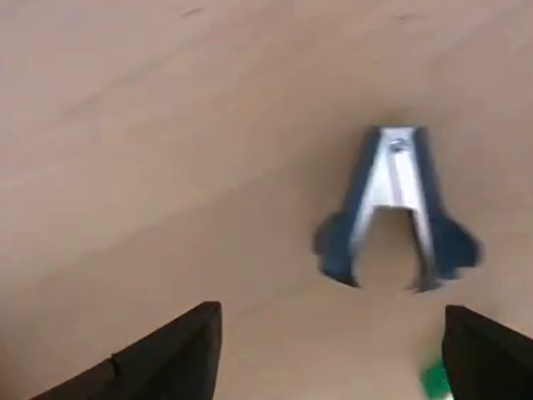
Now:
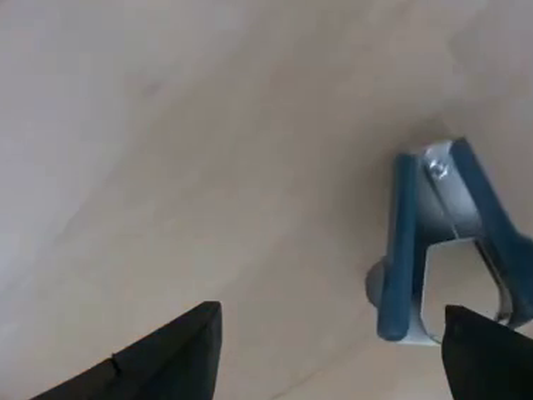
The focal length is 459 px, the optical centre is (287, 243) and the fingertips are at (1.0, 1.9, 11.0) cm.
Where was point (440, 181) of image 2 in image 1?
[399, 159]
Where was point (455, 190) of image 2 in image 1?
[408, 169]
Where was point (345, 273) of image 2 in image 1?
[295, 222]
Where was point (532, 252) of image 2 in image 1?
[454, 230]
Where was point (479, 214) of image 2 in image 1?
[420, 188]
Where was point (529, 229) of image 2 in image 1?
[457, 213]
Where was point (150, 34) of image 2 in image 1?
out of view
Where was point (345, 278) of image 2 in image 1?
[294, 226]
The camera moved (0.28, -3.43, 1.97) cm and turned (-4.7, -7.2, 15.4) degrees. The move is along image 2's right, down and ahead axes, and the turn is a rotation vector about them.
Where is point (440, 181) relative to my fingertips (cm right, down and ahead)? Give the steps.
Match in image 1: (399, 159)
Lens distortion: small
With the camera's turn undone = (399, 159) rotated by (4.7, 7.2, -15.4) degrees = (431, 79)
Shift in y = 79 - 181 = -102 px
Pixels from centre = 79 - 243 = -164 px
Depth = (focal length * move down - pixels from centre * move ahead) / shift = (459 * (-3.43) - (-164) * 1.97) / (-102) = (-1574.37 - (-323.08)) / (-102) = -1251.29 / (-102) = 12.3 cm
Right of the camera = (x - centre x) * depth / focal length = (440 - 287) * 12.3 / 459 = 4.1 cm
Down from the camera = (y - centre y) * depth / focal length = (181 - 243) * 12.3 / 459 = -1.7 cm
From the fingertips = (right, down, depth) - fingertips = (4.1, -1.7, 12.3) - (1.0, 1.9, 11.0) = (3.1, -3.6, 1.3) cm
Between the fingers? no
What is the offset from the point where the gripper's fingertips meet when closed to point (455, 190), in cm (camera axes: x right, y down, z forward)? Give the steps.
Match in image 1: (408, 169)
Lens distortion: small
With the camera's turn undone = (408, 169) rotated by (4.7, 7.2, -15.4) degrees = (443, 87)
Shift in y = 87 - 190 = -103 px
Pixels from centre = 87 - 243 = -156 px
Depth = (focal length * move down - pixels from centre * move ahead) / shift = (459 * (-3.43) - (-156) * 1.97) / (-103) = (-1574.37 - (-307.32)) / (-103) = -1267.05 / (-103) = 12.3 cm
Right of the camera = (x - centre x) * depth / focal length = (455 - 287) * 12.3 / 459 = 4.5 cm
Down from the camera = (y - centre y) * depth / focal length = (190 - 243) * 12.3 / 459 = -1.4 cm
From the fingertips = (right, down, depth) - fingertips = (4.5, -1.4, 12.3) - (1.0, 1.9, 11.0) = (3.5, -3.3, 1.3) cm
Between the fingers? no
